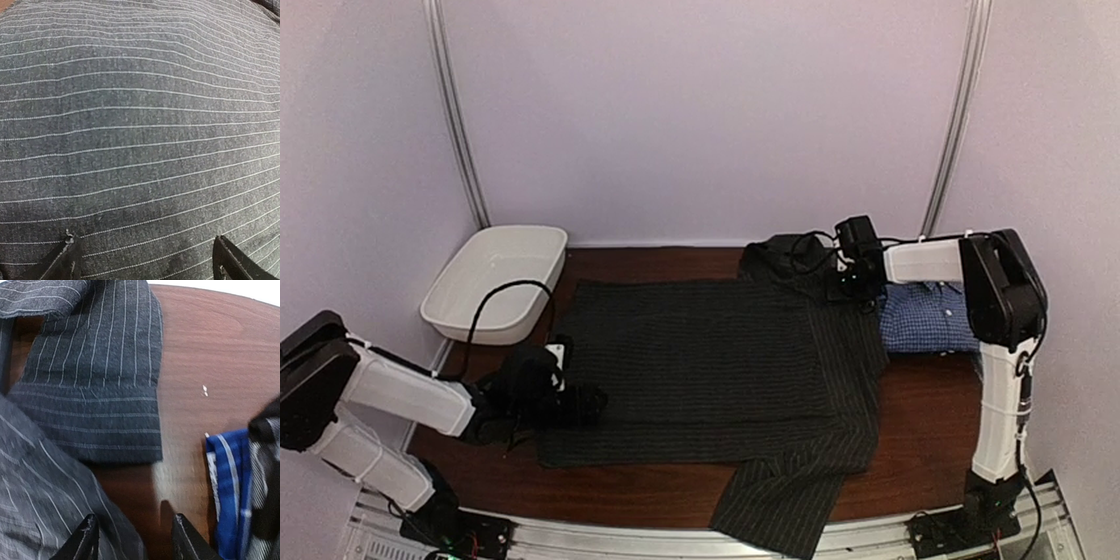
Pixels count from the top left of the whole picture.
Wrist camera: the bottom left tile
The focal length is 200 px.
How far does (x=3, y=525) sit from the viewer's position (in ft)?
0.35

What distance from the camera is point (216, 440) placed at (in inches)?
4.81

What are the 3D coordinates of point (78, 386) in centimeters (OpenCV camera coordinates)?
(-4.6, -2.5, 14.3)

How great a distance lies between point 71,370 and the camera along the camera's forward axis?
0.470 ft

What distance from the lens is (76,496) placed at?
0.12 metres

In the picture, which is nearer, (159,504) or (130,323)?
(159,504)

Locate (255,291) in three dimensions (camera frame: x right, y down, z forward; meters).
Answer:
(0.159, -0.172, 0.197)

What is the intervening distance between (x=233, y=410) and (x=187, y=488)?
0.233 ft

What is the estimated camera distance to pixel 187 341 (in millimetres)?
162

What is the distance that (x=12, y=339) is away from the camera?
15.5 cm

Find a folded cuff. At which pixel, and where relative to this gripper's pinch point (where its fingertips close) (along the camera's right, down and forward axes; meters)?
(100, 414), offset (-0.026, -0.058, 0.045)

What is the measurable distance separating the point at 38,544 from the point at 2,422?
90 mm

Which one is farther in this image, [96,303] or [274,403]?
[96,303]

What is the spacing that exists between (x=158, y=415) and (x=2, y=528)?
145 millimetres

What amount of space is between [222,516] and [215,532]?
2.3 cm

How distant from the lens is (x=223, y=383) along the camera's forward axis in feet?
0.50

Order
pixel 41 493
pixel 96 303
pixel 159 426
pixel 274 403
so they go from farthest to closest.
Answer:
pixel 96 303
pixel 159 426
pixel 41 493
pixel 274 403

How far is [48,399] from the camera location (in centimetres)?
13.9
